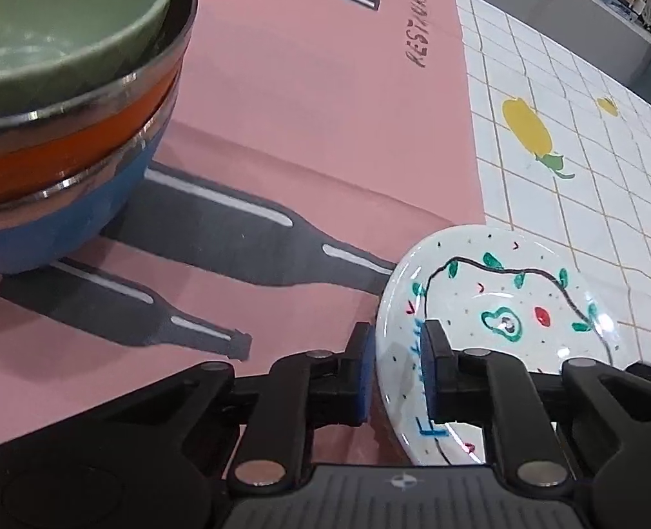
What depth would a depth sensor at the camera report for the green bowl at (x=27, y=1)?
~13.4 cm
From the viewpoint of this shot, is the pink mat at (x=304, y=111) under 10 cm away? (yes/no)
No
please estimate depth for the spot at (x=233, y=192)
~21.3 cm
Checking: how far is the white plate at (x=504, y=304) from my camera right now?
~21.0 cm
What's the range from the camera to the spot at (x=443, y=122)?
~29.9 cm
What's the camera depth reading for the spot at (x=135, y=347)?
~16.4 cm
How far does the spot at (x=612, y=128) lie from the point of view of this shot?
~41.2 cm
